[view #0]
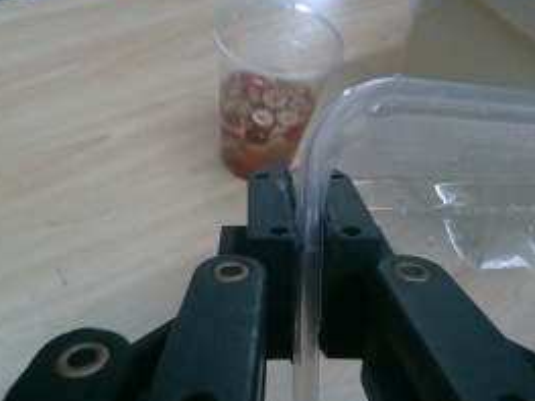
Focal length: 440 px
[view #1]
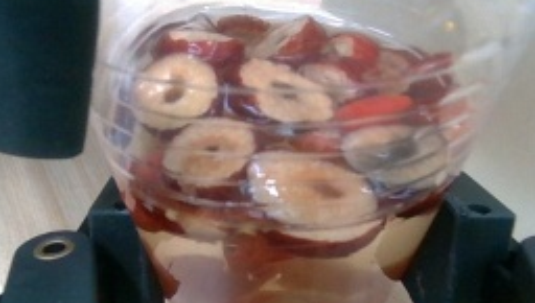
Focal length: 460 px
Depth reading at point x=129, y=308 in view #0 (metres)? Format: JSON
{"estimate_m": 0.229}
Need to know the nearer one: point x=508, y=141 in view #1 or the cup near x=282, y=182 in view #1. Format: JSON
{"estimate": "cup near x=282, y=182 in view #1"}
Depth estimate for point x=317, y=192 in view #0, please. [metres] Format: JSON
{"estimate_m": 0.091}
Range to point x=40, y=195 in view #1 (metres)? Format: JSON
{"estimate_m": 0.173}
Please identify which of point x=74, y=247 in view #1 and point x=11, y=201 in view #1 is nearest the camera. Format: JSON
{"estimate": "point x=74, y=247 in view #1"}
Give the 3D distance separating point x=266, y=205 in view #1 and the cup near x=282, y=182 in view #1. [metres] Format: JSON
{"estimate_m": 0.004}
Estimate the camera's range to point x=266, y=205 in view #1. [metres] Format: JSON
{"estimate_m": 0.064}
